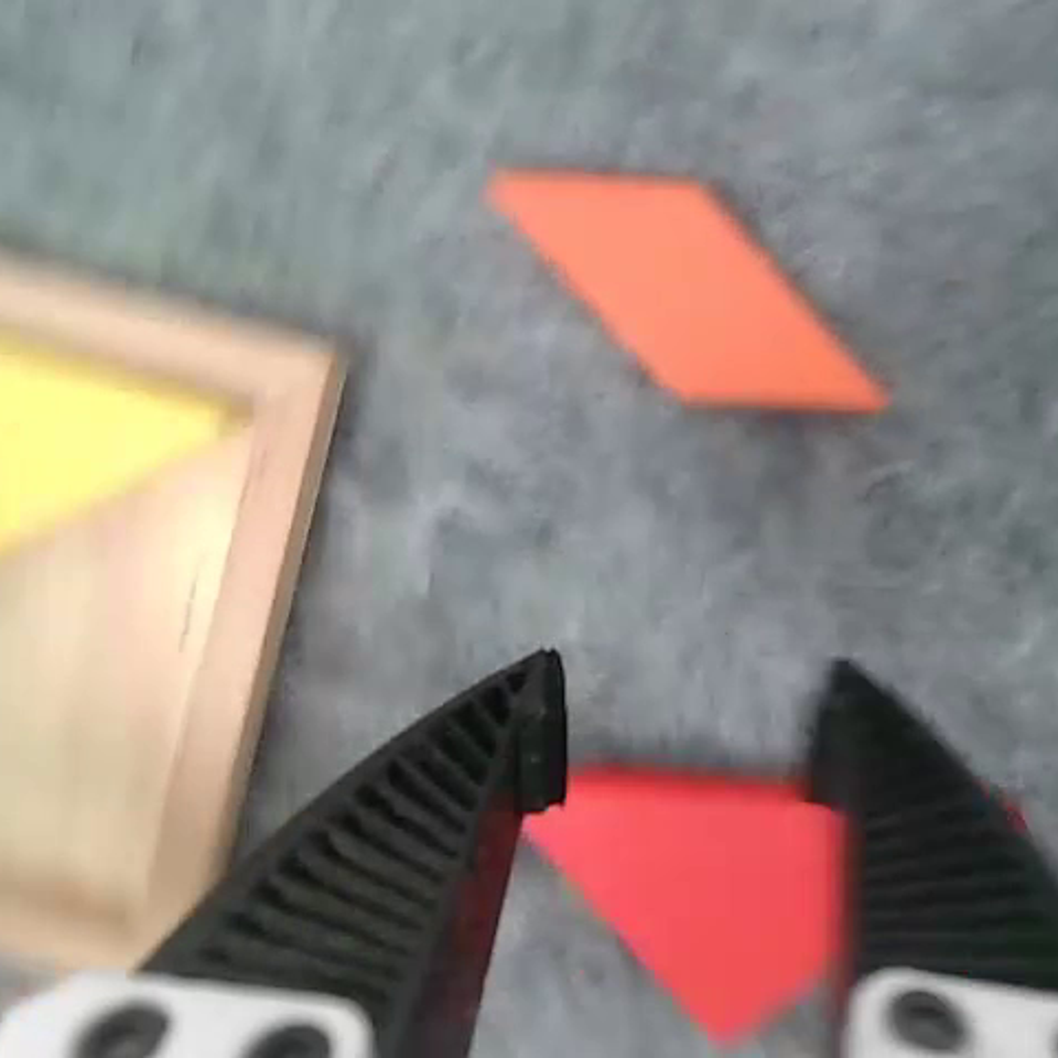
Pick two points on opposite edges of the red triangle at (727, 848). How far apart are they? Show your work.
True span ≈ 4.1 cm
Endpoints: (626, 944), (795, 785)
Apparent span = √((795 - 626)² + (944 - 785)²) = 232 px
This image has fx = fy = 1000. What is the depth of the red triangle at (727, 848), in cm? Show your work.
Distance = focal length × true span / apparent span = 1000 × 4.1 / 232 = 17.7 cm
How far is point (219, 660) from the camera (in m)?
0.17
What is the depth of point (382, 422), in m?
0.17
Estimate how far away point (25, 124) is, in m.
0.17
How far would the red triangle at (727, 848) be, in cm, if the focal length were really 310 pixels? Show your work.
Distance = focal length × true span / apparent span = 310 × 4.1 / 232 = 5.5 cm
